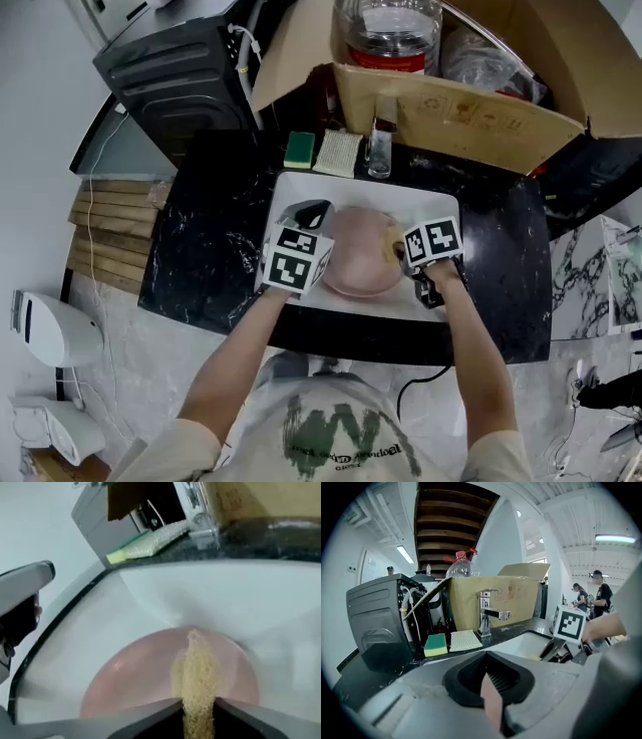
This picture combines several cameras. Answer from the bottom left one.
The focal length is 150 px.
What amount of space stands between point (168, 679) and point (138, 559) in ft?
0.67

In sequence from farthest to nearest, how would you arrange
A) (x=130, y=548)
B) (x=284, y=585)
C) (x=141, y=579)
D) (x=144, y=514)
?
(x=144, y=514), (x=141, y=579), (x=130, y=548), (x=284, y=585)

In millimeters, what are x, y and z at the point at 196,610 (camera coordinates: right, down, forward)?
(56, -1, 229)

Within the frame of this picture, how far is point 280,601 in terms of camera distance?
118 mm

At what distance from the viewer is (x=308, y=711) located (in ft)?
0.26

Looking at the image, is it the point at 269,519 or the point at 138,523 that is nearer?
the point at 269,519

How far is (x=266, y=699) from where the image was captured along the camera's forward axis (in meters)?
0.13

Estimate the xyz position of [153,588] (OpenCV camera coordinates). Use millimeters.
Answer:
(-13, -41, 278)

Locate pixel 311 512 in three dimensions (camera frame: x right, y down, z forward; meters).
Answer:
(0.176, -0.135, 0.104)

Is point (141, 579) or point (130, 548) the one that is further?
point (141, 579)

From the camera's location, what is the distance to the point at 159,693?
8.66 inches

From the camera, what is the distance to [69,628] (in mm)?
297

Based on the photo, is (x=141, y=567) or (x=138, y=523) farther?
(x=138, y=523)

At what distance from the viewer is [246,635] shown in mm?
178

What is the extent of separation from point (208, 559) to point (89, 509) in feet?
2.40

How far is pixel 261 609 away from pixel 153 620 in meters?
0.23

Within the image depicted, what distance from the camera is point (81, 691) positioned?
27.2 cm

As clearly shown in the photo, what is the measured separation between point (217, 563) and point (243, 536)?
0.04m

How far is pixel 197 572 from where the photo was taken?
183 millimetres

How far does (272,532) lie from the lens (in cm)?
11.5

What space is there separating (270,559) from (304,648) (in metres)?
0.11

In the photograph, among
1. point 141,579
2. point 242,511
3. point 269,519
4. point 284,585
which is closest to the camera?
point 284,585

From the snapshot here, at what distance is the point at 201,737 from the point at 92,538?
0.98m
